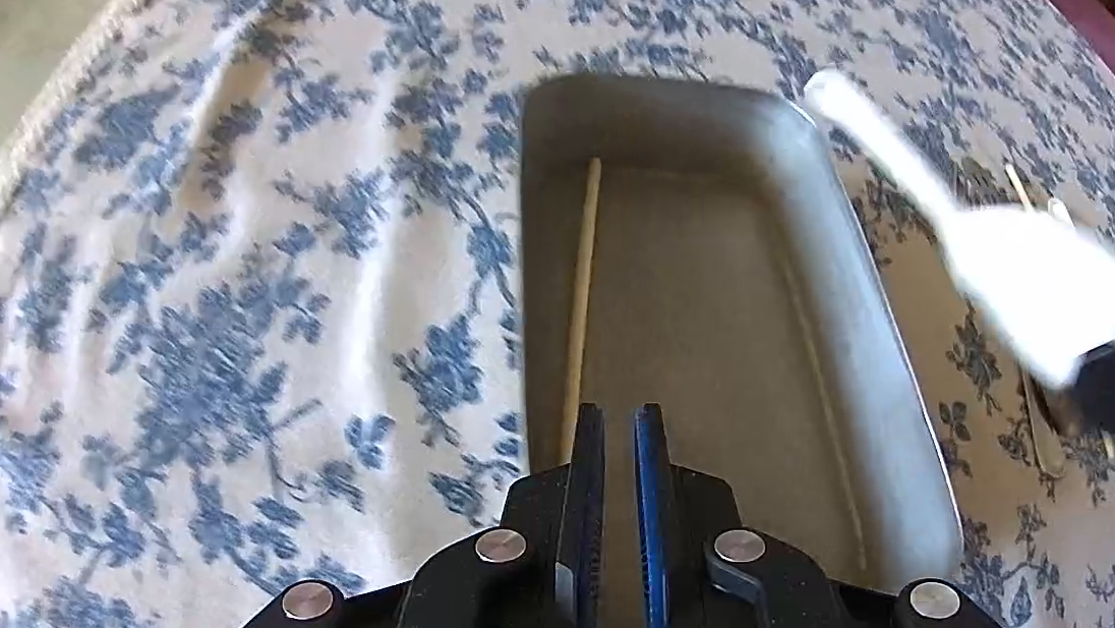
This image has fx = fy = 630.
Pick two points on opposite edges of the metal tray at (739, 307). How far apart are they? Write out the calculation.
True span ≈ 12.9 cm
Edges: (526, 396), (882, 287)
Span in the image = √((882 − 526)² + (396 − 287)²) = 372 px
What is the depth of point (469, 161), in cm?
27.5
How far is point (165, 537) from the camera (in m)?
0.154
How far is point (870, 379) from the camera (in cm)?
20.3
